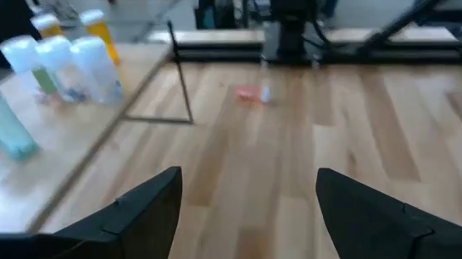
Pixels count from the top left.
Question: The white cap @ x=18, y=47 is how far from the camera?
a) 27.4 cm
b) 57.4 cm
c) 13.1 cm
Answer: a) 27.4 cm

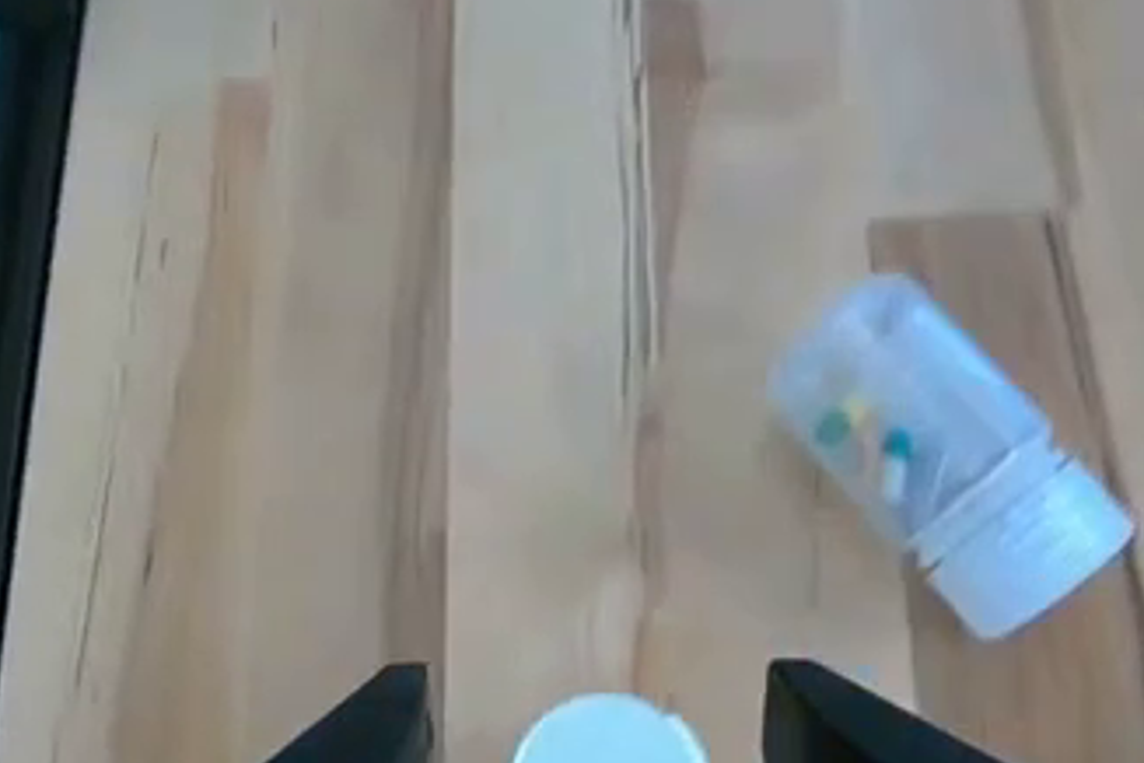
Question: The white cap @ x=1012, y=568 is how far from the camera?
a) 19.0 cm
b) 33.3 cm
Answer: a) 19.0 cm

